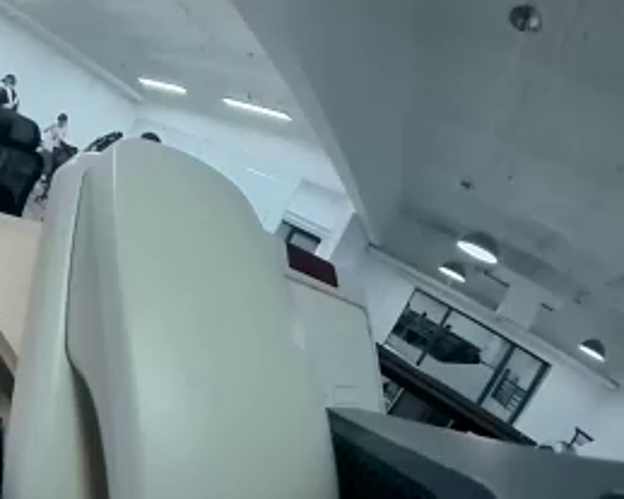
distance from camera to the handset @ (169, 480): 0.05 m.
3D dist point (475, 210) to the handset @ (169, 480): 6.04 m.
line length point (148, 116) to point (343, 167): 3.78 m.
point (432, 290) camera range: 7.18 m.
